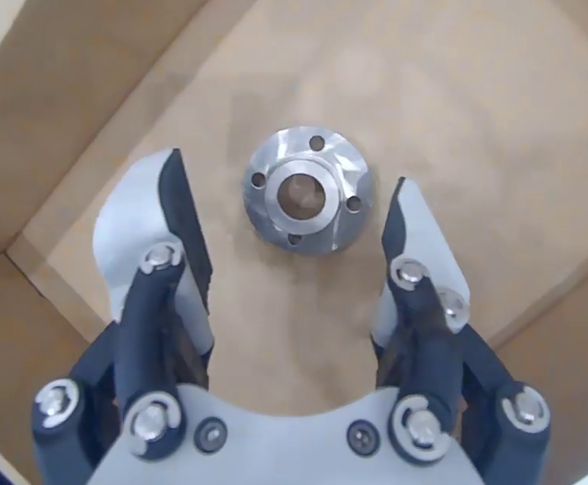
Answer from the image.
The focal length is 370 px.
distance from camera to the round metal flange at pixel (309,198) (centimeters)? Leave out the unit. 15.2
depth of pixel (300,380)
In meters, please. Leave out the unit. 0.184
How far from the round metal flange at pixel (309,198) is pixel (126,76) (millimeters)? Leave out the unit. 91
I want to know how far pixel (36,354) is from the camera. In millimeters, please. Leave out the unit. 148
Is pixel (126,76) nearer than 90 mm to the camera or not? No
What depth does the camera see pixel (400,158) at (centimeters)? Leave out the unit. 15.0
